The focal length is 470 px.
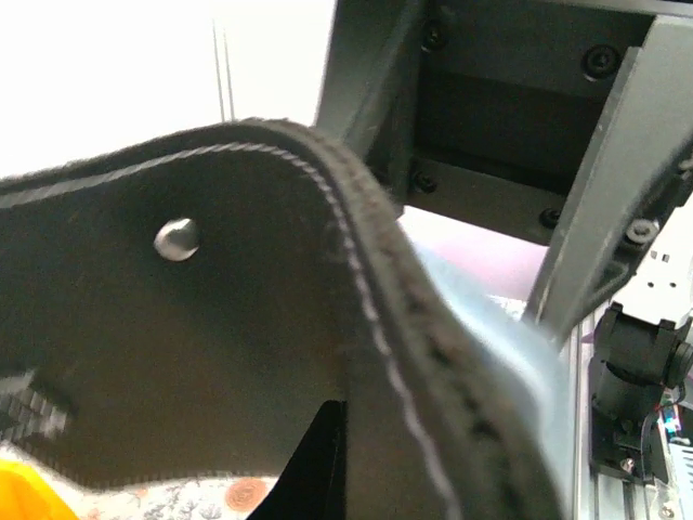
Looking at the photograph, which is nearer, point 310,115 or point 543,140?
point 543,140

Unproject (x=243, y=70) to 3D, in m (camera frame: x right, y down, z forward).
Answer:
(-0.206, -0.377, 0.934)

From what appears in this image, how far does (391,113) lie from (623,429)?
21.10 inches

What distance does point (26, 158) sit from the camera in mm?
644

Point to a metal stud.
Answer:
[177, 239]

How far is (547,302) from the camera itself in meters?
0.08

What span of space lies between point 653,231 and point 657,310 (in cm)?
41.0

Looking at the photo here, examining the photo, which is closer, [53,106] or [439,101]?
[439,101]

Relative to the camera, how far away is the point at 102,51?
2.354ft

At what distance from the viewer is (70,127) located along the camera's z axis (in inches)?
27.33

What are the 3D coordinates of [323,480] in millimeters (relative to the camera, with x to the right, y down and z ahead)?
(-3, 29, 63)

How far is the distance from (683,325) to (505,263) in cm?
41.1

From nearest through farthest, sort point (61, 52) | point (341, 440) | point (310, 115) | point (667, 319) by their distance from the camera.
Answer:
point (341, 440) → point (667, 319) → point (61, 52) → point (310, 115)

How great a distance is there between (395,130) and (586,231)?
0.06 m

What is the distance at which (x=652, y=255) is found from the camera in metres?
0.44

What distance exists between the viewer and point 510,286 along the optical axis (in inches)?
33.73

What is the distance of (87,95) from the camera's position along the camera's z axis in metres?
0.71

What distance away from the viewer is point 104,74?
72.6 centimetres
